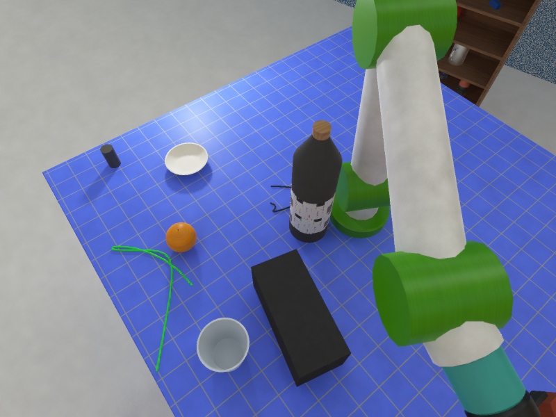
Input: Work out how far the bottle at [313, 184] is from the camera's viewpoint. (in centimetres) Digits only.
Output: 64.6
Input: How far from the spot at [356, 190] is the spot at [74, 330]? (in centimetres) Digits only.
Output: 144.7
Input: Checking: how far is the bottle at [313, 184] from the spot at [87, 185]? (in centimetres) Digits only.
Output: 59.4
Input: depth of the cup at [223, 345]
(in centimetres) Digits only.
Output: 69.9
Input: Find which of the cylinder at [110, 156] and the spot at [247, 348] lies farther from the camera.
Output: cylinder at [110, 156]
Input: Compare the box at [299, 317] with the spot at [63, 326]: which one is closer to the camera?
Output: box at [299, 317]
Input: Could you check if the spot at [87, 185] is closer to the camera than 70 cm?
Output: No
